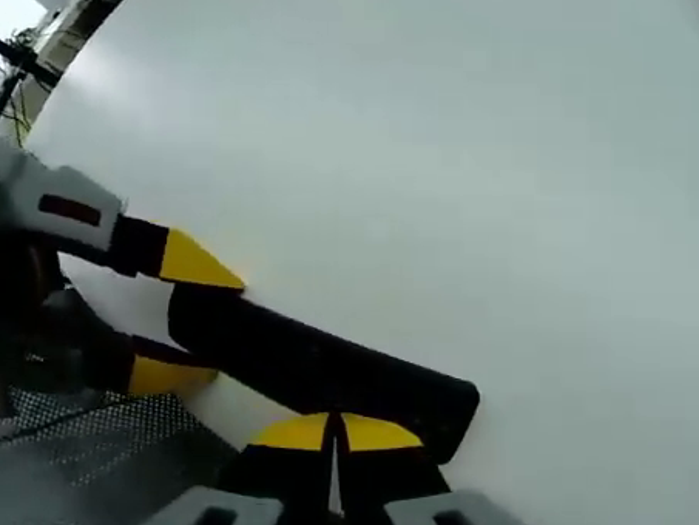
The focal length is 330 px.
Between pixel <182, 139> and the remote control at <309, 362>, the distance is 174 millimetres.
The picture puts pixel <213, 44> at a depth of 218 millimetres.
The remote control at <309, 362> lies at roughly 134 millimetres from the camera.
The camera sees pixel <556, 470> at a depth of 102 millimetres.
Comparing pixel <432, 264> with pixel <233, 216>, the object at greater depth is pixel <233, 216>.
